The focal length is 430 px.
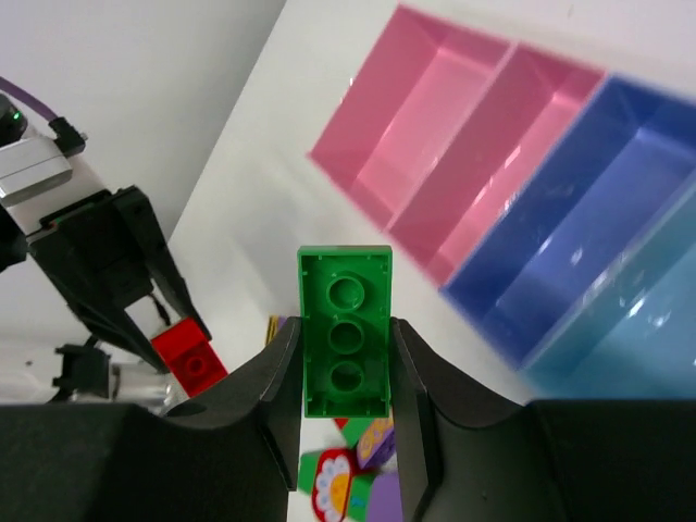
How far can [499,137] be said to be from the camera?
1.110ft

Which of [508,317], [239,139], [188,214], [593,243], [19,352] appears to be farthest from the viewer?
[188,214]

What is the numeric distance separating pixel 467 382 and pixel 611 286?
7.37 inches

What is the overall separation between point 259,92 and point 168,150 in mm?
252

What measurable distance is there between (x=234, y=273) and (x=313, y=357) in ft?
1.81

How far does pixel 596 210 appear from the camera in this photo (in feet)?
0.98

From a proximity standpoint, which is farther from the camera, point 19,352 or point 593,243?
point 19,352

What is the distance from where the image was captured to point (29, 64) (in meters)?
0.66

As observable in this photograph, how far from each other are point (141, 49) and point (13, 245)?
1.676 ft

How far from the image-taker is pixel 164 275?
0.33 metres

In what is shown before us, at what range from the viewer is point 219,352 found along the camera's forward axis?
1.999 ft

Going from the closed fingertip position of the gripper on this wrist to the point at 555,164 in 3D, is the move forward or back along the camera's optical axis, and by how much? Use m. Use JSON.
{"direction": "forward", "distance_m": 0.120}

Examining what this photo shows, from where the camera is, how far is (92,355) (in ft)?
1.99

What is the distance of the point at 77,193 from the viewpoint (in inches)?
11.67

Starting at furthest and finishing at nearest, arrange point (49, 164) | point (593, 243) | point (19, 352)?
point (19, 352) → point (593, 243) → point (49, 164)

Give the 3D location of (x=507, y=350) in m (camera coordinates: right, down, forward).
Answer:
(0.092, 0.052, 0.261)

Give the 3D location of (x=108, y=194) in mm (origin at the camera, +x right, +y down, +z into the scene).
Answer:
(-183, -53, 313)

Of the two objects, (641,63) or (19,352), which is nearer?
(641,63)

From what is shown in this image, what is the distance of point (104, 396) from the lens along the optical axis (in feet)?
1.96

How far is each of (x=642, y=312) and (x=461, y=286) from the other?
0.11 meters

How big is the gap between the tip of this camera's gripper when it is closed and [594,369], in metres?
0.21

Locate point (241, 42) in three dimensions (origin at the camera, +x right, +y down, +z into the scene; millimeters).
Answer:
(-212, -415, 790)

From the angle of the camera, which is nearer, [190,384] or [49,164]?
[49,164]

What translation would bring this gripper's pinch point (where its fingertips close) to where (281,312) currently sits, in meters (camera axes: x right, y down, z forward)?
(-0.090, 0.036, 0.382)

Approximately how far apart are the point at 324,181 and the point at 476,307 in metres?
0.28

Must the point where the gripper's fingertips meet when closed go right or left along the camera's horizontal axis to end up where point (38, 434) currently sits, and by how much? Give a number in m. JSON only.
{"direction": "left", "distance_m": 0.022}

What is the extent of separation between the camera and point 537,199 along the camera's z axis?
11.10 inches
